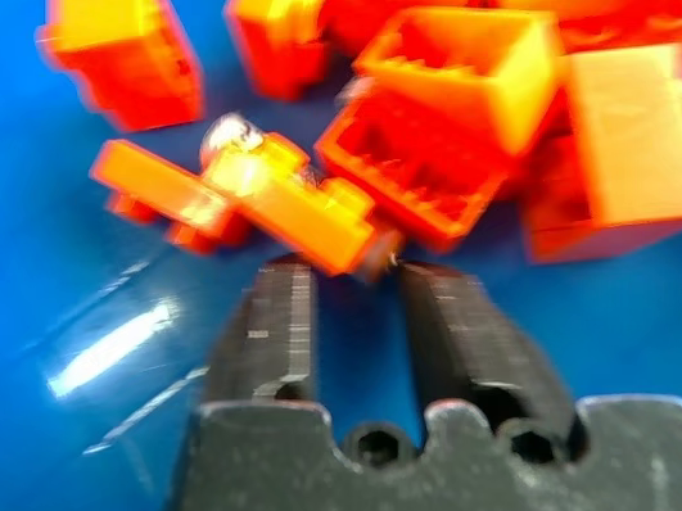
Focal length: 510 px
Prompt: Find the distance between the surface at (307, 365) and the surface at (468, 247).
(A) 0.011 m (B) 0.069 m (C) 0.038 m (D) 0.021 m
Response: B

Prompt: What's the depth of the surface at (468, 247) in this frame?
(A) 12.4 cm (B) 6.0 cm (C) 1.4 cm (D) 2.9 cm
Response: A

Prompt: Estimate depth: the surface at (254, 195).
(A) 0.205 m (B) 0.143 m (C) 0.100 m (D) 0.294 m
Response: C

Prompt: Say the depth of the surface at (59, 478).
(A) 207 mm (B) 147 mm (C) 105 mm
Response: C

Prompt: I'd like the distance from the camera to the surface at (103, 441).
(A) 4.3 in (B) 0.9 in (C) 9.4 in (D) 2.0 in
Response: A

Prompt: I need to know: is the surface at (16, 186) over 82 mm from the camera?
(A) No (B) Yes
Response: B

